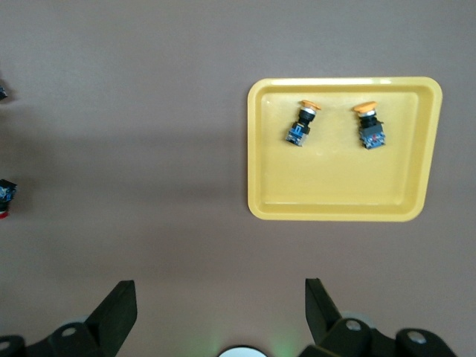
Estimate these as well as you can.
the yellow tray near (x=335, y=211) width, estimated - 0.336 meters
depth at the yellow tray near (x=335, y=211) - 0.561 meters
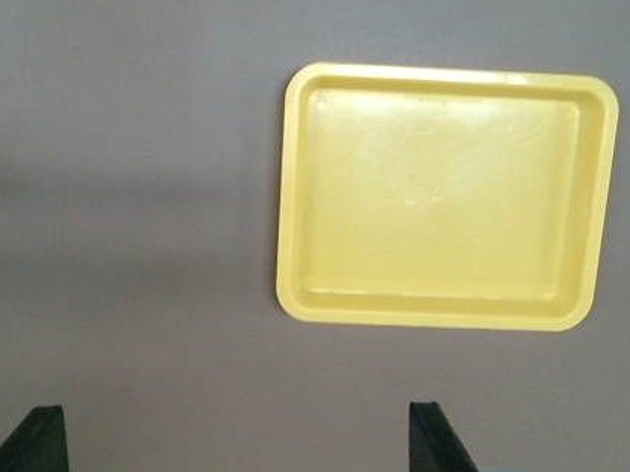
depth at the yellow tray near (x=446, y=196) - 0.611 meters
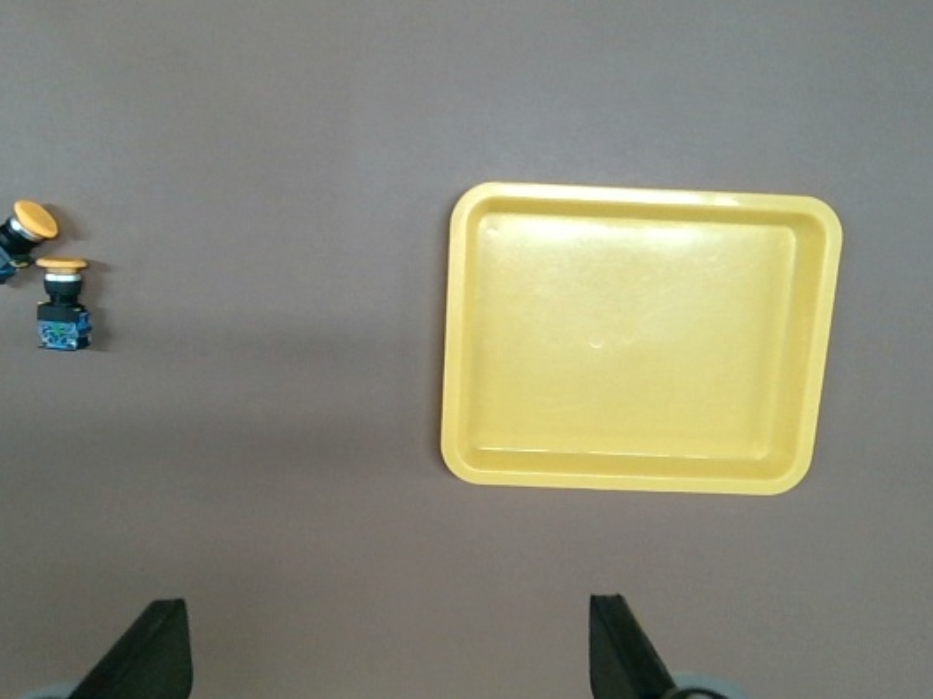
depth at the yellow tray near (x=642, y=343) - 0.610 meters
